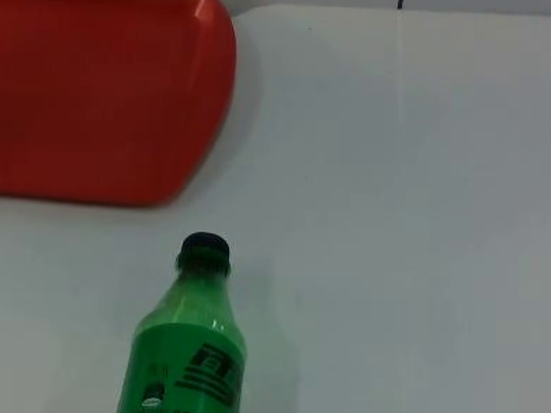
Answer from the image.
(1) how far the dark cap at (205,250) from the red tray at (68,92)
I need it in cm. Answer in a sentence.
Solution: The distance of the dark cap at (205,250) from the red tray at (68,92) is about 23.8 centimeters.
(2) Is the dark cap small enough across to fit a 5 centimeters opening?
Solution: Yes.
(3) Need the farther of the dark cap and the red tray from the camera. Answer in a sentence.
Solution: Seen from the camera, of the dark cap and the red tray the further one is the red tray.
